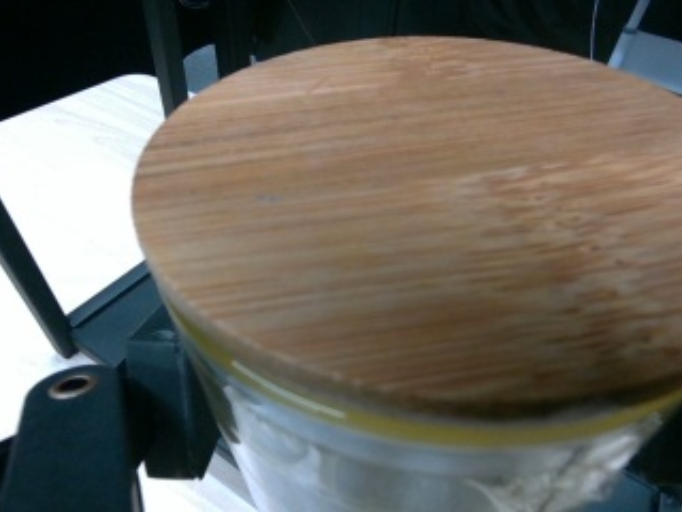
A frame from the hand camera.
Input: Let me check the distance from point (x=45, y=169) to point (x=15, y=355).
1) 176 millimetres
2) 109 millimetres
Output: 1
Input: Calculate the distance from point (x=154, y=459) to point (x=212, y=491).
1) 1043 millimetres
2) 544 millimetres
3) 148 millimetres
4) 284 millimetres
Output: 3
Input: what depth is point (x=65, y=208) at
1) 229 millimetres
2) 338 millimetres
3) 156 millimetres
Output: 2
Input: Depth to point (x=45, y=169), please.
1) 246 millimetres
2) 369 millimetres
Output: 2
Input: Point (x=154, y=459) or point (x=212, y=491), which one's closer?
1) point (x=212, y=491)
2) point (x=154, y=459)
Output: 2
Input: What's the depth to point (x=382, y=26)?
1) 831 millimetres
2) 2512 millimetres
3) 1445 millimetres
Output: 3
